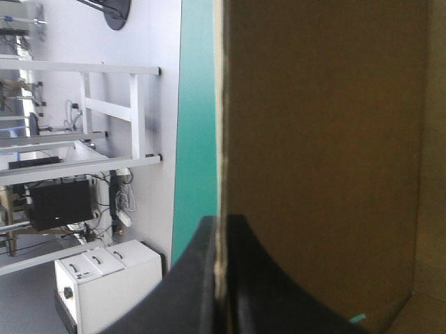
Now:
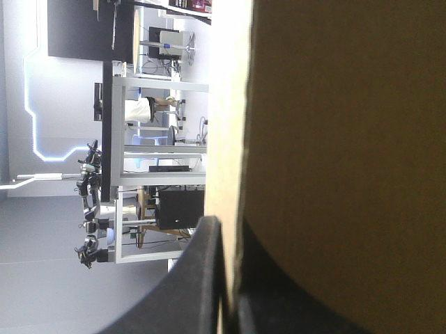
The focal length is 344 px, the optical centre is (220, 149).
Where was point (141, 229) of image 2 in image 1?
[11, 236]
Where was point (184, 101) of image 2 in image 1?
[41, 83]
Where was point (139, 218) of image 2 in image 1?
[6, 223]
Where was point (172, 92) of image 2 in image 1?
[22, 73]
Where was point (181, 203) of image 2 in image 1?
[59, 198]
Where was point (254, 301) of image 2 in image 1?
on the gripper
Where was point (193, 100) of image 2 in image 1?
[53, 82]
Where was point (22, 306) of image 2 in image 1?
out of view
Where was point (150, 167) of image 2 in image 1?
[10, 163]
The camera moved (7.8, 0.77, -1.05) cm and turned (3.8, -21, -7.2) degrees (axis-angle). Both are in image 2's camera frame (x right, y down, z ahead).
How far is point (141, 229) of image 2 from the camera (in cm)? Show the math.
In image 1: (11, 236)
Lens distortion: small
Without the rotation = (11, 236) rotated by (-3.8, 21, 7.2) degrees = (147, 231)
Parallax in x = 147 - 141 = 6 px, too small to triangulate
Depth by eye ≈ 340.6 cm
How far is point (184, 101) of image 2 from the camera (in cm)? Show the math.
In image 1: (41, 83)
Lens distortion: small
Without the rotation = (41, 83) rotated by (-3.8, 21, 7.2) degrees = (189, 100)
Parallax in x = 189 - 184 = 5 px, too small to triangulate
Depth by eye ≈ 445.1 cm
